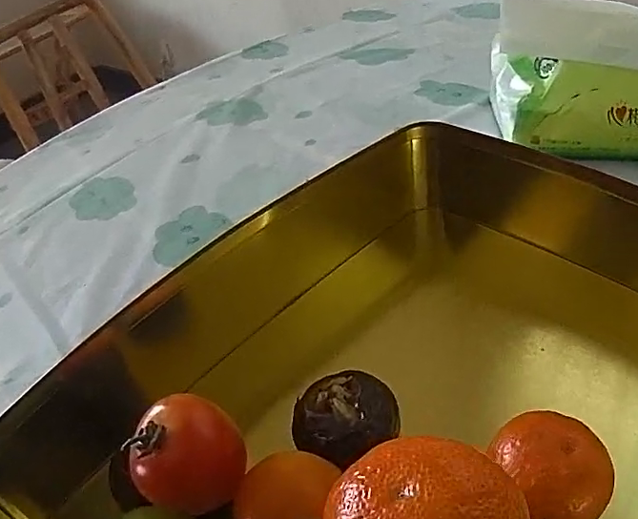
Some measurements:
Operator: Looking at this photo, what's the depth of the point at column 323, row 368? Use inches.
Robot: About 8.6 in.
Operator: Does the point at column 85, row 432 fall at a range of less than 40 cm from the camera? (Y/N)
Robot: Y.
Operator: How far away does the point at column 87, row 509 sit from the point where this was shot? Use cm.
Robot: About 18.4 cm.
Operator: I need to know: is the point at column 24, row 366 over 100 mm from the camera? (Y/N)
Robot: Y.
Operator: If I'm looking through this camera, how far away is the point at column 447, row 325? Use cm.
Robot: About 22.4 cm.
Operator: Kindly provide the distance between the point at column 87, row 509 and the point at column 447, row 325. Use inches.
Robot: About 6.0 in.
